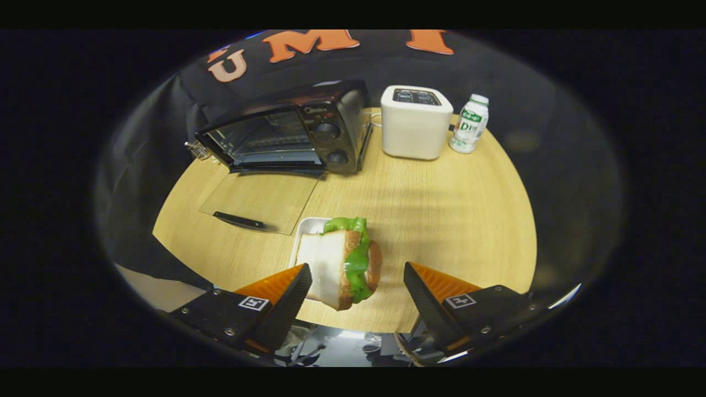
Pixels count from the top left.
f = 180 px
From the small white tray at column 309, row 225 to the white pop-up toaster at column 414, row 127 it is 0.265 m.
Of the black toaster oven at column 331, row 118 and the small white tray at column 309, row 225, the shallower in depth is the black toaster oven.
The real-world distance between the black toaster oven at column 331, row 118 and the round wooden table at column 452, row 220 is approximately 0.263 m.
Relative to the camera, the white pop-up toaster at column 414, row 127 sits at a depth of 0.282 m.
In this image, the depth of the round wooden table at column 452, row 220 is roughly 0.279 m.
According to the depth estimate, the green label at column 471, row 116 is 0.272 m from the camera.
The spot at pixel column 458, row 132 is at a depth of 0.334 m.
